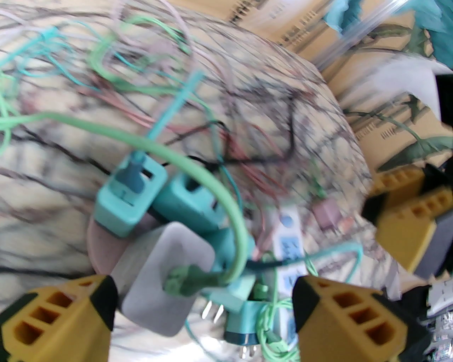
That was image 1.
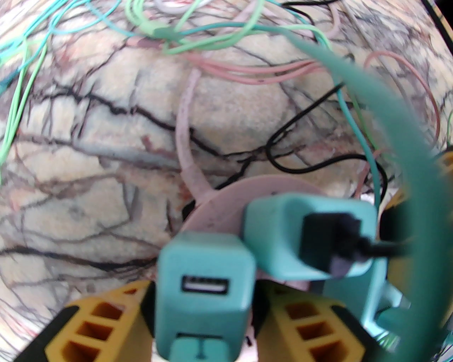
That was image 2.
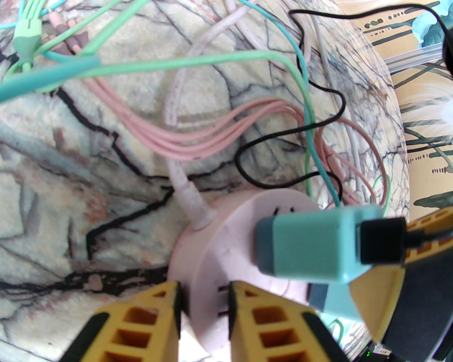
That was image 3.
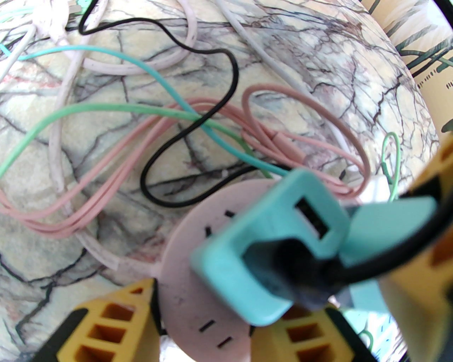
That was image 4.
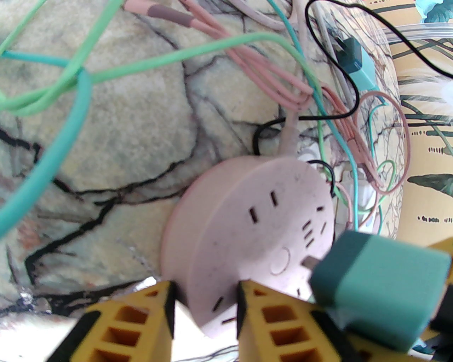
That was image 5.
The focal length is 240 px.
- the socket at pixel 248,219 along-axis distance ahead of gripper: 0.009 m.
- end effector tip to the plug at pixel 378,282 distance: 0.072 m.
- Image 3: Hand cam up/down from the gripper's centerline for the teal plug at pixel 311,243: Up.
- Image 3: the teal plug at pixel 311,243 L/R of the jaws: Right.
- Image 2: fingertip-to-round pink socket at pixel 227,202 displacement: Right by 0.016 m, up by 0.024 m, forward by 0.026 m.
